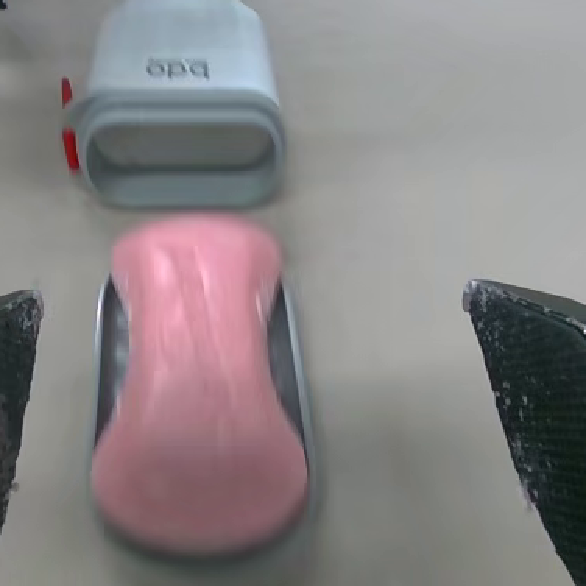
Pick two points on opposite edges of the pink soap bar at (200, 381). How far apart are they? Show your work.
True size: about 8.3 cm
Opposite edges: (200, 215), (200, 554)
Size in the image = 554 - 215 = 339 px
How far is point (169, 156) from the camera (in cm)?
19.0
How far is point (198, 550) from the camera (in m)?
0.126
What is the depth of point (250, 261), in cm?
15.6
